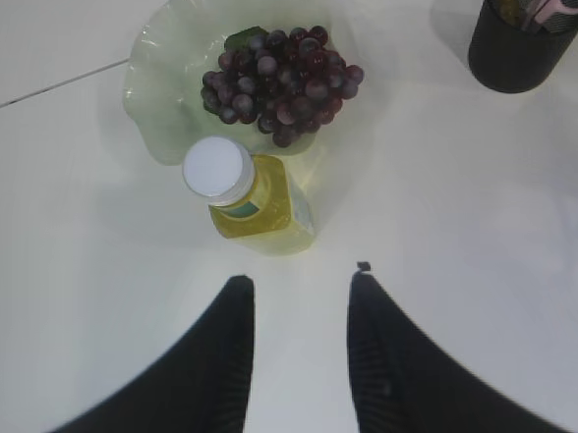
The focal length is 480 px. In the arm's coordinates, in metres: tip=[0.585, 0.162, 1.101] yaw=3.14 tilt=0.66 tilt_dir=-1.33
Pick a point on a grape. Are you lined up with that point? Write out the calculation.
Grape: pixel (267, 65)
Spot straight below the gripper: (364, 319)
Offset right in the picture ≈ -0.076 m
Offset up in the picture ≈ 0.221 m
Picture right, in the arm's axes = (cos(yaw), sin(yaw)) = (cos(3.14), sin(3.14)) = (-1.000, 0.002)
Picture up, in the arm's axes = (-sin(yaw), cos(yaw)) = (-0.002, -1.000)
Move = offset right × picture right + offset up × picture up = -0.076 × (-1.000, 0.002) + 0.221 × (-0.002, -1.000) = (0.076, -0.221) m
Target = tip + move = (0.585, 0.162) + (0.076, -0.221) = (0.661, -0.059) m
Distance to move = √(0.076² + (-0.221)²) = 0.234 m
Lined up (within 0.02 m)? 0.234 ≥ 0.02, so no
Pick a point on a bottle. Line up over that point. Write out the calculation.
Bottle: pixel (259, 209)
Spot straight below the gripper: (364, 319)
Offset right in the picture ≈ -0.062 m
Offset up in the picture ≈ 0.072 m
Picture right, in the arm's axes = (cos(yaw), sin(yaw)) = (cos(3.14), sin(3.14)) = (-1.000, 0.002)
Picture up, in the arm's axes = (-sin(yaw), cos(yaw)) = (-0.002, -1.000)
Move = offset right × picture right + offset up × picture up = -0.062 × (-1.000, 0.002) + 0.072 × (-0.002, -1.000) = (0.062, -0.072) m
Target = tip + move = (0.585, 0.162) + (0.062, -0.072) = (0.647, 0.090) m
Distance to move = √(0.062² + (-0.072)²) = 0.095 m
Already lined up (within 0.02 m)? 0.095 ≥ 0.02, so no
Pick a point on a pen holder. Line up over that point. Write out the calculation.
Pen holder: pixel (510, 60)
Spot straight below the gripper: (364, 319)
Offset right in the picture ≈ 0.133 m
Offset up in the picture ≈ 0.215 m
Picture right, in the arm's axes = (cos(yaw), sin(yaw)) = (cos(3.14), sin(3.14)) = (-1.000, 0.002)
Picture up, in the arm's axes = (-sin(yaw), cos(yaw)) = (-0.002, -1.000)
Move = offset right × picture right + offset up × picture up = 0.133 × (-1.000, 0.002) + 0.215 × (-0.002, -1.000) = (-0.133, -0.215) m
Target = tip + move = (0.585, 0.162) + (-0.133, -0.215) = (0.452, -0.053) m
Distance to move = √((-0.133)² + (-0.215)²) = 0.253 m
Already lined up (within 0.02 m)? 0.253 ≥ 0.02, so no
